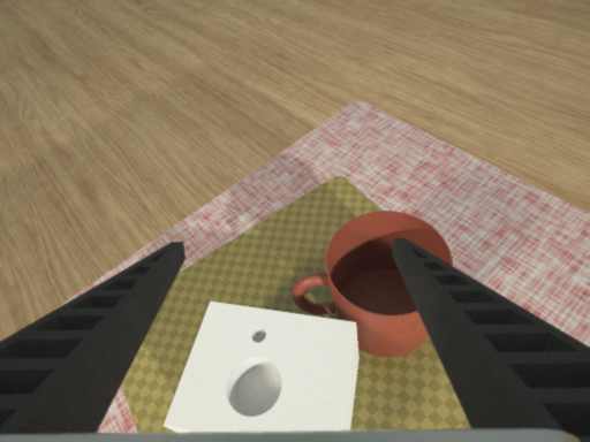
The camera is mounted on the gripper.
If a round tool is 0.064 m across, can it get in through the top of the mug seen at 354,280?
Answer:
Yes
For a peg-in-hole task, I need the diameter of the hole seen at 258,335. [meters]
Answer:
0.011
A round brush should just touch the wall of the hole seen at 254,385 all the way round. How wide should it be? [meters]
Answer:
0.039
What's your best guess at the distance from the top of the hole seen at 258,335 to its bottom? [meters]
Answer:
0.010
